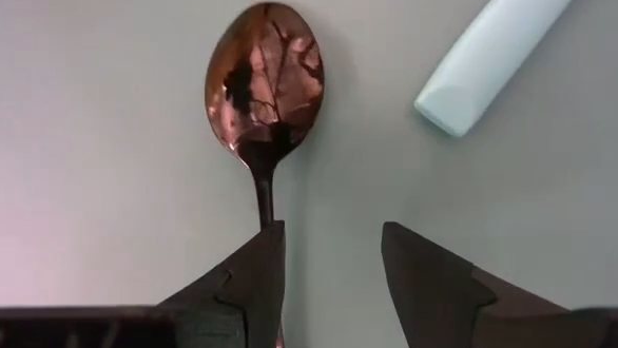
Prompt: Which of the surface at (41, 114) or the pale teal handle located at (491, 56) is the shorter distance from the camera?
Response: pale teal handle located at (491, 56)

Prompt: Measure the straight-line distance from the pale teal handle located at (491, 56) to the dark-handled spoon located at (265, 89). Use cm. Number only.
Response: 7.1

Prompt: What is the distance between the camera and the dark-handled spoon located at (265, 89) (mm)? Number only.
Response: 108

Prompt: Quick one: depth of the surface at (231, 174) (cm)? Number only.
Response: 12.4

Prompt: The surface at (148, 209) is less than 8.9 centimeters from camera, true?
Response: no

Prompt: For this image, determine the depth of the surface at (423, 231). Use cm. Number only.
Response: 11.6

